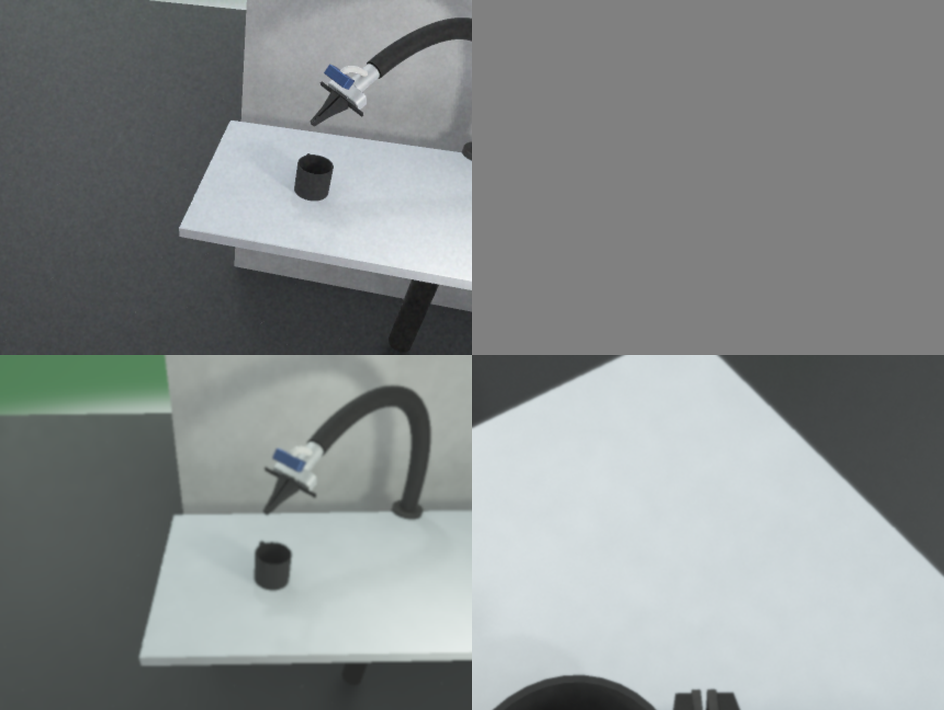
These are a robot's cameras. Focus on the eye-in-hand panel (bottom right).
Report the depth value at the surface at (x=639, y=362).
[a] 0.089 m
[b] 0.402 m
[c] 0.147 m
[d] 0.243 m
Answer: b
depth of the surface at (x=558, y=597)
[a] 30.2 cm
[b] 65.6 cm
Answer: a
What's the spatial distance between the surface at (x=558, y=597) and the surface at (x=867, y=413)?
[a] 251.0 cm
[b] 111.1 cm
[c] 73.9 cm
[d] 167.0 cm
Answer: d
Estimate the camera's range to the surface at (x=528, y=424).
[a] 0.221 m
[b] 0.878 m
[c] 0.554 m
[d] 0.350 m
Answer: d
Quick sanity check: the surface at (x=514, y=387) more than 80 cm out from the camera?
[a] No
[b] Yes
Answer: b
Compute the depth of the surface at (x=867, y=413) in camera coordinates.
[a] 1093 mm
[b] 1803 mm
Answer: b
